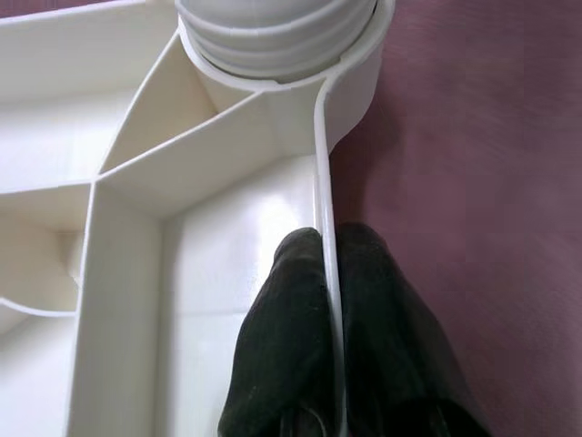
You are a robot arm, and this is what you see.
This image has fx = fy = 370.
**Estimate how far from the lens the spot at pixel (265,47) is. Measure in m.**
0.088 m

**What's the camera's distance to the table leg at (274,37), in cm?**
8.4 cm

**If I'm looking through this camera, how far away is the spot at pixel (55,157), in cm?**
16.9 cm

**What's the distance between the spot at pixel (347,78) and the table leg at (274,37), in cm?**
2.1 cm

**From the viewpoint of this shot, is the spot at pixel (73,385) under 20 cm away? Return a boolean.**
True

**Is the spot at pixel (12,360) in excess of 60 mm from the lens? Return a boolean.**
True

